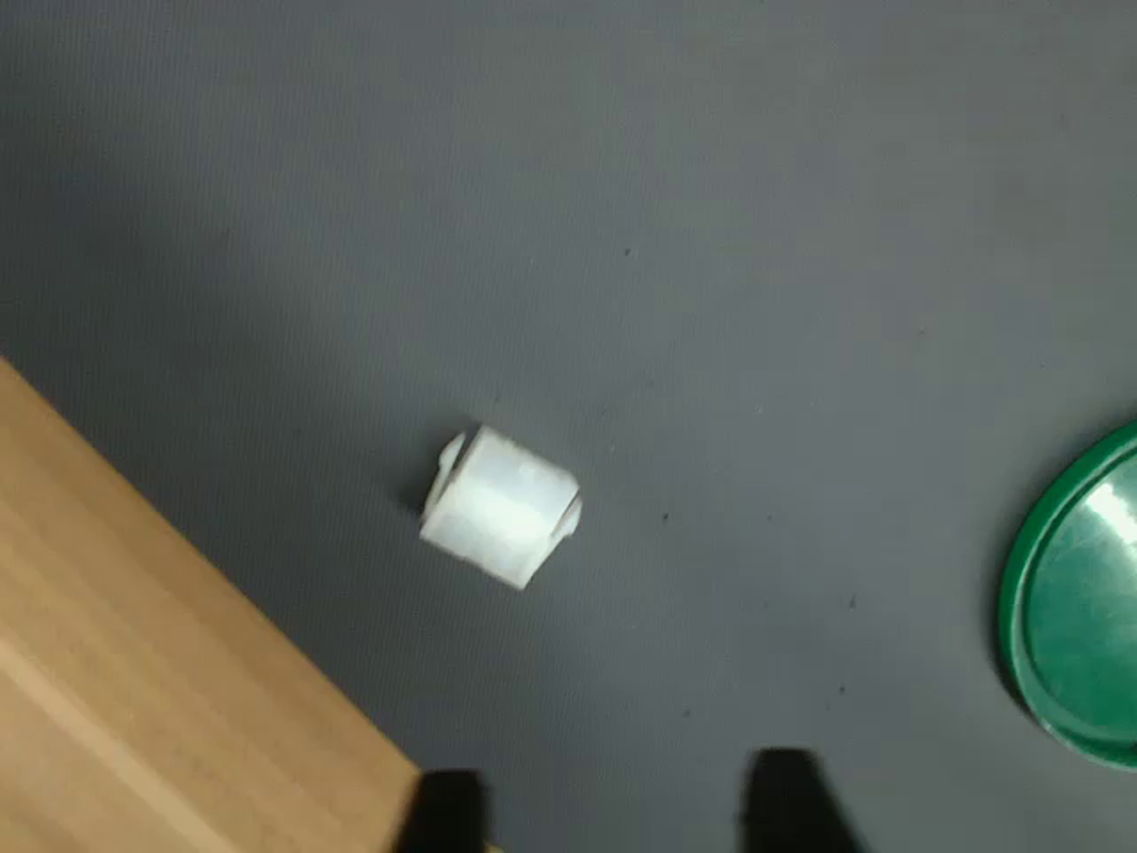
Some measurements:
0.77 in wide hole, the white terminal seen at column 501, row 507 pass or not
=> no
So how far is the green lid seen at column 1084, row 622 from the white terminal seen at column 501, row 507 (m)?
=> Looks like 0.137 m.
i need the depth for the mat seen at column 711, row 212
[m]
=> 0.218 m, roughly.
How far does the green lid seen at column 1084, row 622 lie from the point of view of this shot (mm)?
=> The green lid seen at column 1084, row 622 sits about 247 mm away.
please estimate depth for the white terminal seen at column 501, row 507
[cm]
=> Around 21.9 cm.
